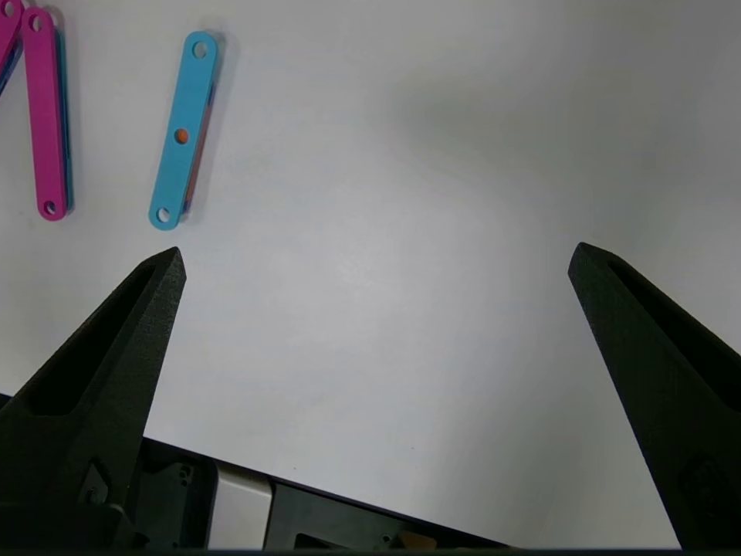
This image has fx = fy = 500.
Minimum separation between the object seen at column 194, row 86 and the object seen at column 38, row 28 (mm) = 60
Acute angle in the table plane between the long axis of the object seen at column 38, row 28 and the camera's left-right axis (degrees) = 86
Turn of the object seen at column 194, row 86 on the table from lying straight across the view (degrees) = 71
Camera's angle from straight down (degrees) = 15
